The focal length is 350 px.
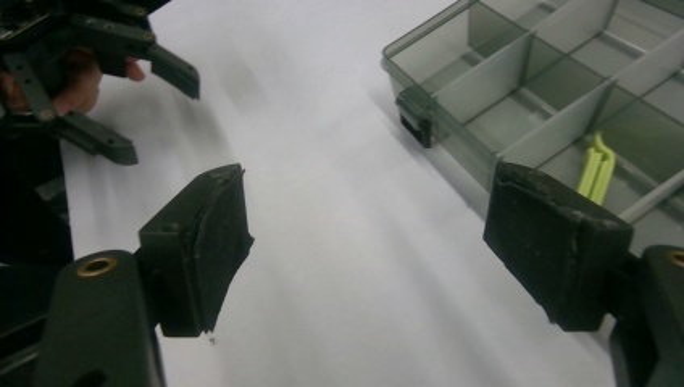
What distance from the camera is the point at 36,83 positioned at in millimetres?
200

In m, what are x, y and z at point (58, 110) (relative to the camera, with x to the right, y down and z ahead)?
(-0.179, -0.054, 0.221)

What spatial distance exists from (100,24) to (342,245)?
8.37 inches

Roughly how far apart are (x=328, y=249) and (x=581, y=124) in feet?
0.488

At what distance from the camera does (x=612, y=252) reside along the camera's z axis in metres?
0.070

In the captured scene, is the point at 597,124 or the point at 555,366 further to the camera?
the point at 597,124

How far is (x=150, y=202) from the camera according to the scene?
0.877 feet

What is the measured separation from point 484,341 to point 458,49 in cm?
18.3

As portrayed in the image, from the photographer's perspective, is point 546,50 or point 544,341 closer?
point 544,341

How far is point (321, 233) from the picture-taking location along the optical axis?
209mm

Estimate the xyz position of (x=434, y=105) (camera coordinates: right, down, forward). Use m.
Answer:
(0.049, -0.046, 0.180)

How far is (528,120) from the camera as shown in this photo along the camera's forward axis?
202 mm

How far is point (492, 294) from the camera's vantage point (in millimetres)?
165

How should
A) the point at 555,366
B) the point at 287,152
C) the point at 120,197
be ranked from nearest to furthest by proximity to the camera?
the point at 555,366
the point at 287,152
the point at 120,197

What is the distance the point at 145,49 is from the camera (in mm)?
235

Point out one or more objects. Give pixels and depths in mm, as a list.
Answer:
- black latch (415, 115): 193 mm
- yellow-green clip (594, 168): 171 mm

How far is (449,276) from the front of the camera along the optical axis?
175mm

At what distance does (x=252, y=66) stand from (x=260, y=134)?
0.270 feet
